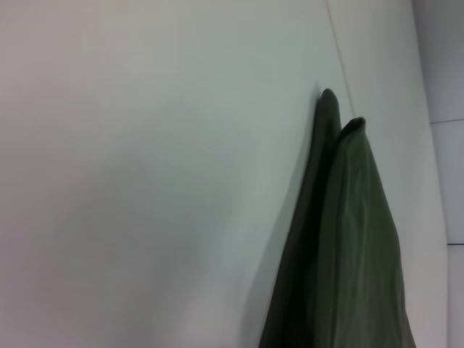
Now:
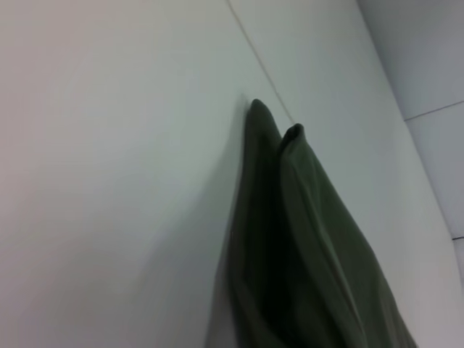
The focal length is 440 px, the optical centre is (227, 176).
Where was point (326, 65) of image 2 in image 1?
[381, 64]
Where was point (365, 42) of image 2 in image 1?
[411, 44]
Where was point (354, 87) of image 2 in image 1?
[398, 87]
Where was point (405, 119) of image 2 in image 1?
[430, 123]
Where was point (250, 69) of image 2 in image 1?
[331, 62]
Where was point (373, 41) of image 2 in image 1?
[418, 44]
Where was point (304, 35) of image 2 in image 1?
[370, 33]
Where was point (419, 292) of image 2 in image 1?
[416, 282]
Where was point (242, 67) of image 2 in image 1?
[327, 58]
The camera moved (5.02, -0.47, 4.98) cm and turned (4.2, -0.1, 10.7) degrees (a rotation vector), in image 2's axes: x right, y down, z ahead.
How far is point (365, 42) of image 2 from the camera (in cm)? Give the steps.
Same point in image 1: (411, 44)
Lens distortion: small
Without the rotation = (411, 44) rotated by (-4.2, 0.1, -10.7) degrees = (384, 47)
Shift in x = 384 - 365 = 19 px
Pixels from centre = 384 - 227 = 157 px
Depth = (focal length * move right - pixels from centre * move ahead) / shift = (440 * 5.02 - 157 * 4.98) / 19 = (2208.8 - 781.86) / 19 = 1426.94 / 19 = 75.1 cm
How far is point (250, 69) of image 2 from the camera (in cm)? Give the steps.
Same point in image 1: (331, 62)
Lens distortion: small
Without the rotation = (331, 62) rotated by (-4.2, 0.1, -10.7) degrees = (310, 79)
Shift in x = 310 - 250 = 60 px
Pixels from centre = 310 - 227 = 83 px
Depth = (focal length * move right - pixels from centre * move ahead) / shift = (440 * 5.02 - 83 * 4.98) / 60 = (2208.8 - 413.34) / 60 = 1795.46 / 60 = 29.9 cm
